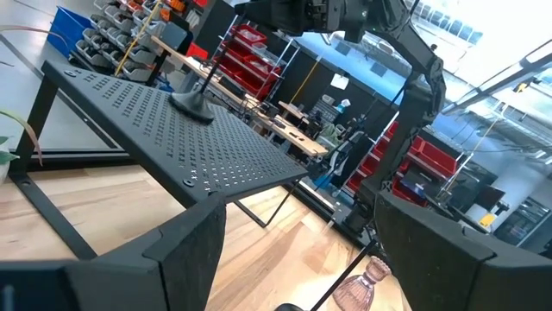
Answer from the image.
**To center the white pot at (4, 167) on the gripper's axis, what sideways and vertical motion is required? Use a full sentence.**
The alignment correction needed for the white pot at (4, 167) in the gripper's own frame is 0.305 metres to the left and 0.055 metres down.

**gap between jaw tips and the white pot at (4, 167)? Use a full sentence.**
The white pot lies roughly 0.357 metres from the fingertips.

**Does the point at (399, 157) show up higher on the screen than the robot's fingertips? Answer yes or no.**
Yes.

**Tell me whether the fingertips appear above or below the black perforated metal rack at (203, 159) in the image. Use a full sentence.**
The fingertips appear below the black perforated metal rack at (203, 159) in the image.

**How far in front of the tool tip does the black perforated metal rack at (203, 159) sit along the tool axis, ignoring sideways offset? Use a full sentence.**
The along-axis distance from the fingertips to the black perforated metal rack at (203, 159) works out to 0.166 metres.

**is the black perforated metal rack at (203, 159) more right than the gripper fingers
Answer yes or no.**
No

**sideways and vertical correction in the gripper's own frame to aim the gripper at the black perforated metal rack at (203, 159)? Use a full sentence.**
To center the black perforated metal rack at (203, 159) on the tool axis, the gripper moves 0.085 metres to the left and 0.041 metres down.

